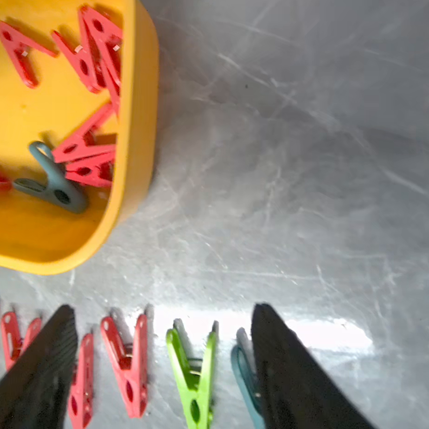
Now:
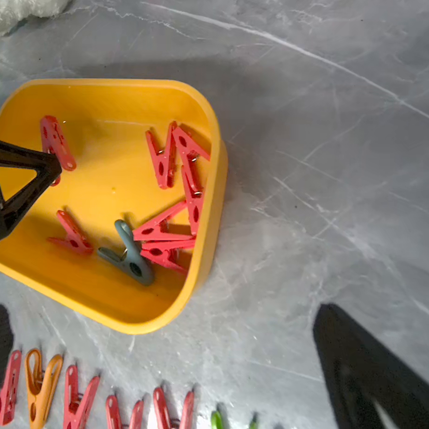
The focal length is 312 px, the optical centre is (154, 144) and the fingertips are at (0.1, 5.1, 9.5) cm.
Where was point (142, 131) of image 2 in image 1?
[48, 28]
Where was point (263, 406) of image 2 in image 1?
[222, 313]
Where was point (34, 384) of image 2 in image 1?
out of view
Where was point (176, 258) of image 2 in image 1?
[109, 173]
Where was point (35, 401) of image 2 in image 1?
out of view
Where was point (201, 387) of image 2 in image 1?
[154, 307]
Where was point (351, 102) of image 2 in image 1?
out of view
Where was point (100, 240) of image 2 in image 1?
[19, 170]
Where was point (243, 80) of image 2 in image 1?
out of view
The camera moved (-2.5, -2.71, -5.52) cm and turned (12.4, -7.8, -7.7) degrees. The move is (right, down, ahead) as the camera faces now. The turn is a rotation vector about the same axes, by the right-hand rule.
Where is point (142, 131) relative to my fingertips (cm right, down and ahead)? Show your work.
In image 1: (48, 28)
Lens distortion: small, but non-square pixels can throw off triangulation
Depth by eye ≈ 30.6 cm
Right of the camera ≈ -1.1 cm
Down from the camera ≈ -1.1 cm
From the fingertips = (right, down, depth) − fingertips = (-1.1, -1.1, 30.6) − (0.1, 5.1, 9.5) = (-1.2, -6.2, 21.1) cm
Is that point where the fingertips would close? no
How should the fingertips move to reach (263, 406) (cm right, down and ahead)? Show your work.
In image 1: (222, 313)
Lens distortion: small, but non-square pixels can throw off triangulation
Depth by eye ≈ 21.0 cm
Right of the camera ≈ 7.3 cm
Down from the camera ≈ 16.5 cm
From the fingertips = (right, down, depth) − fingertips = (7.3, 16.5, 21.0) − (0.1, 5.1, 9.5) = (7.2, 11.4, 11.5) cm
Is that point where the fingertips would close? no
